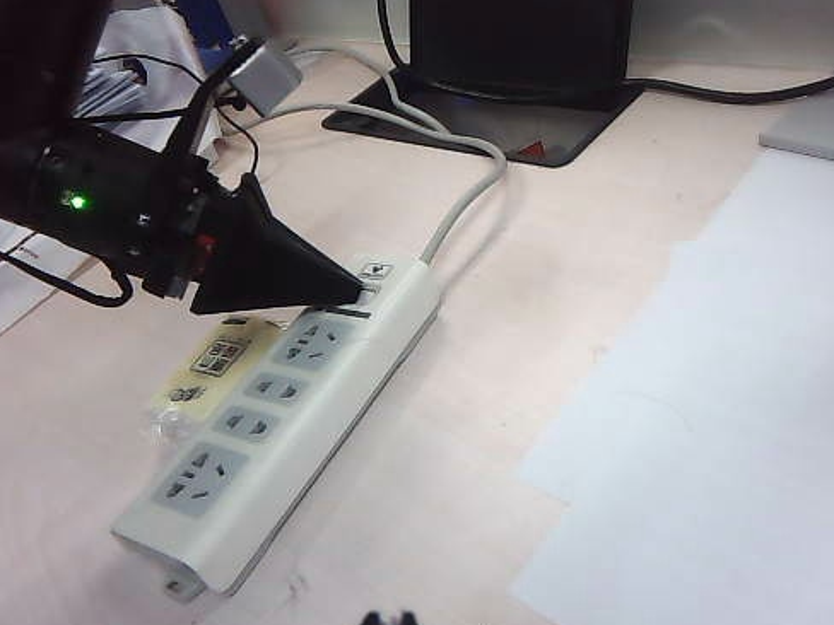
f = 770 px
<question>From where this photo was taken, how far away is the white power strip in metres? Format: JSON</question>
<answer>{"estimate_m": 0.328}</answer>
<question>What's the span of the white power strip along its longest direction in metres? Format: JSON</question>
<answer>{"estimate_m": 0.194}</answer>
